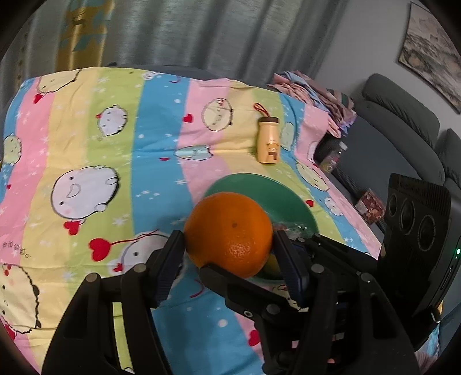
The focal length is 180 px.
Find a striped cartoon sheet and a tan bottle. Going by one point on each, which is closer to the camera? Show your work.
Striped cartoon sheet: at (111, 155), depth ≈ 36.0 cm
Tan bottle: at (268, 137), depth ≈ 49.7 cm
Compare the depths: 36.0 < 49.7
Closer: striped cartoon sheet
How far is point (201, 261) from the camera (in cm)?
10.7
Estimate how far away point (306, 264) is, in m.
0.081
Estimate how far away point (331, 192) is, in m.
0.589
